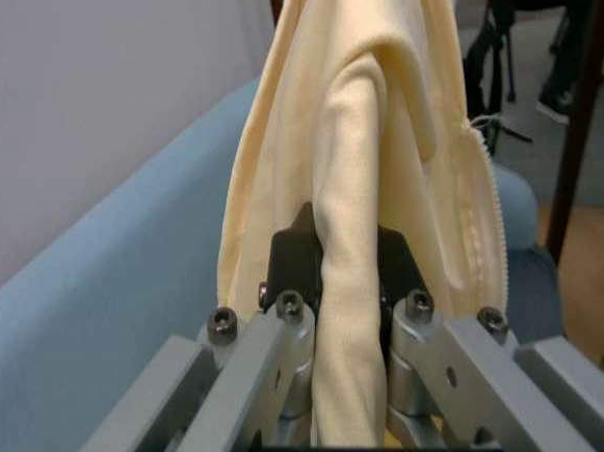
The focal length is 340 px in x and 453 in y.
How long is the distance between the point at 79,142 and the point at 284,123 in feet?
1.805

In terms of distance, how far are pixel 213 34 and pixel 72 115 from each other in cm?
36.0

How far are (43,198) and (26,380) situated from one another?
214mm

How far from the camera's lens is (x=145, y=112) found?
2.159ft

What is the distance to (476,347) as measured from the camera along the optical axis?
2.93 inches

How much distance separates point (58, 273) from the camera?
0.486 metres

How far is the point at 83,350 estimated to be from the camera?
49.7 centimetres

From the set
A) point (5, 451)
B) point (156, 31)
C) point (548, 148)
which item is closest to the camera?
point (5, 451)

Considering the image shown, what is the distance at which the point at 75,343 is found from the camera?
487mm

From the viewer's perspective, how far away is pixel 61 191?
552mm

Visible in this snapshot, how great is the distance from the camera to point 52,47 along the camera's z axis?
1.673ft

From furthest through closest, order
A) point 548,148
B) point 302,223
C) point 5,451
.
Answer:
point 548,148, point 5,451, point 302,223

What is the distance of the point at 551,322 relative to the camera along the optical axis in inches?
25.43

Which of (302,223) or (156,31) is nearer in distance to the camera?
(302,223)

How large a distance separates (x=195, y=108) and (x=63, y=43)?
0.282m

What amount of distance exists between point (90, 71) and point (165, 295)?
12.45 inches

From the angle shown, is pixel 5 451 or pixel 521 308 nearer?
pixel 5 451

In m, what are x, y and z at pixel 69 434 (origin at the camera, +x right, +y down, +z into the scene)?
(-0.341, 0.229, 0.481)

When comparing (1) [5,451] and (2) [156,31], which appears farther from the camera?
(2) [156,31]

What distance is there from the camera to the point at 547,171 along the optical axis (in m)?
1.728

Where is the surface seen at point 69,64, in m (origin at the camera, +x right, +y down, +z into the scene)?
(-0.375, -0.194, 0.533)

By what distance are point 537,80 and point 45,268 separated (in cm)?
269.9

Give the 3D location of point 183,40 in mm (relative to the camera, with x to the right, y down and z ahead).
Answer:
(-254, -298, 715)
